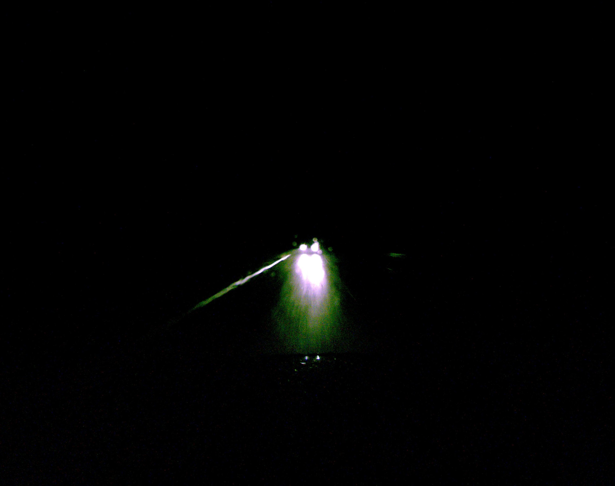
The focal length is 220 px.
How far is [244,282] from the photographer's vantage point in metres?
9.03

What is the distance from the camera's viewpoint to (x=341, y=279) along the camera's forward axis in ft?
31.3

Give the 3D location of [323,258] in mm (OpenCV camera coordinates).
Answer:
(1415, 1210, 20084)

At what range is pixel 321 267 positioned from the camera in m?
13.8

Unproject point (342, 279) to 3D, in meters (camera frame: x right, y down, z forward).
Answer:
(1.47, 1.49, 9.50)

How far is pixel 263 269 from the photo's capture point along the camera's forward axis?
12.5 metres

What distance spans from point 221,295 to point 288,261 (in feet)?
38.7

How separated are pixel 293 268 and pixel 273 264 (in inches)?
92.2

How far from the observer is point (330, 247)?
4119cm

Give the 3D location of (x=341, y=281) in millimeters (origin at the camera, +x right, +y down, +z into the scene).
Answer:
(1409, 1513, 9172)

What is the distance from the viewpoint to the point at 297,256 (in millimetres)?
23451

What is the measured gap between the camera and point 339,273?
37.3 feet

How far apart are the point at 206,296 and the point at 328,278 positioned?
5.30m

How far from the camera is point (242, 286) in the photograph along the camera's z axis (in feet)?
28.0

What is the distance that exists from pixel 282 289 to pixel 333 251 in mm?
23269

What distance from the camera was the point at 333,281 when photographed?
9216 mm
